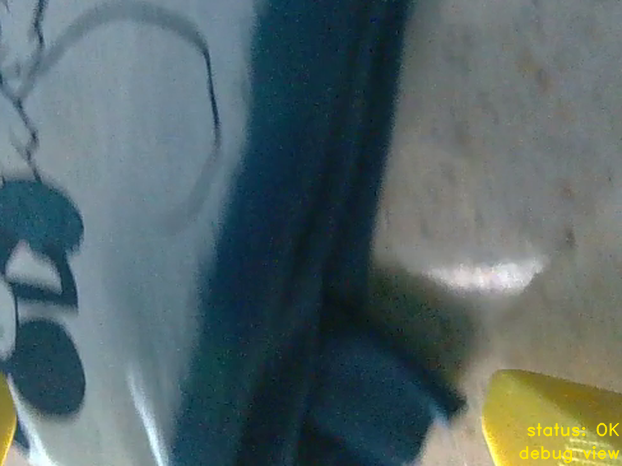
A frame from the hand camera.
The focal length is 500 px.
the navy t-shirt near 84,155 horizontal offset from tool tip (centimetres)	left: 3.1
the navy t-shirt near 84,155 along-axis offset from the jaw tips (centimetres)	2.2
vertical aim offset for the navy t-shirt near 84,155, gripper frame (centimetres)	up: 3.9
